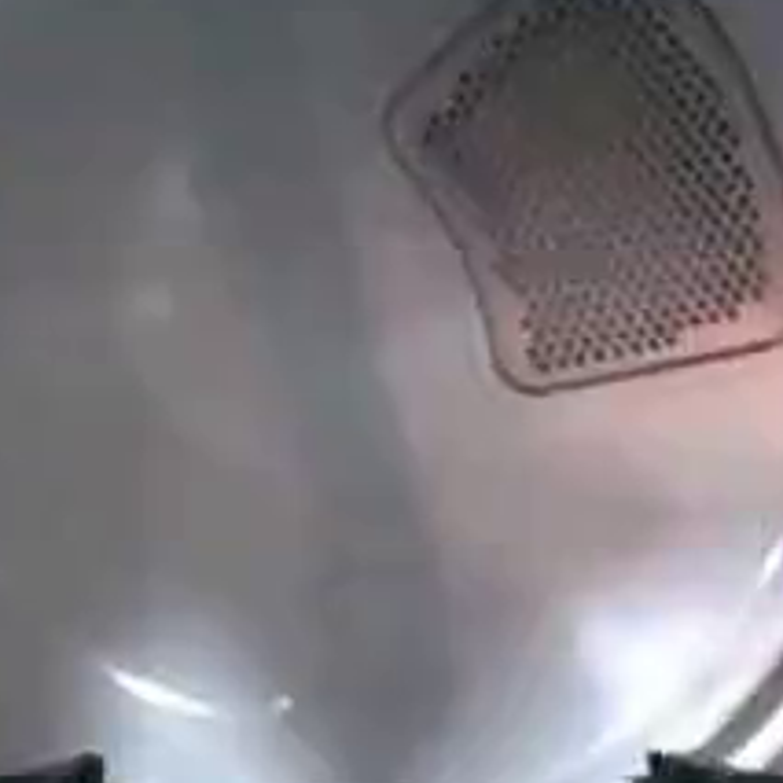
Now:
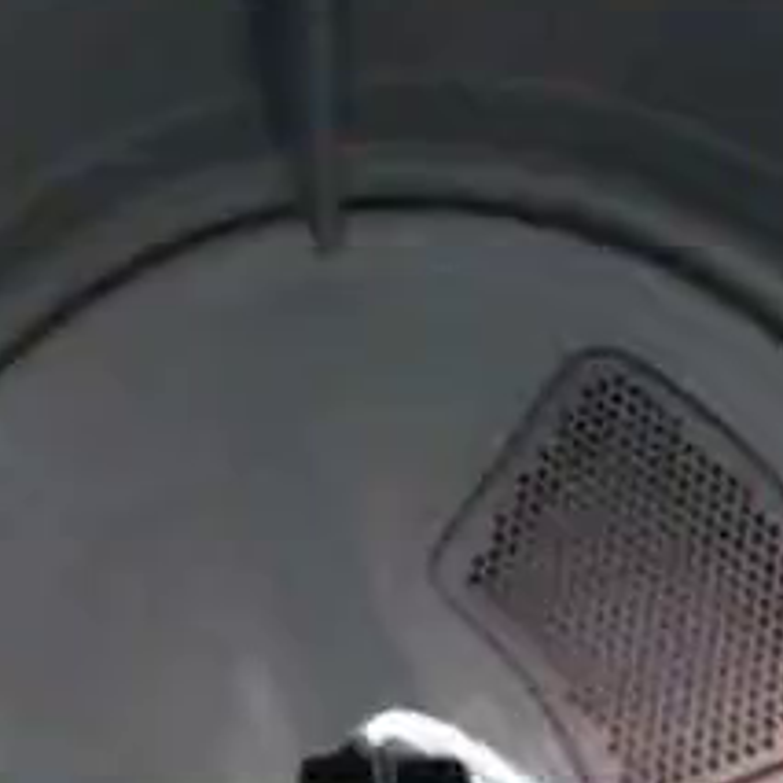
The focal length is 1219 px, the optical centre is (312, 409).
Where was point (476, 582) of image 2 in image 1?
[427, 140]
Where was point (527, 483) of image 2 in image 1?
[499, 46]
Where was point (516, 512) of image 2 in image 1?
[482, 74]
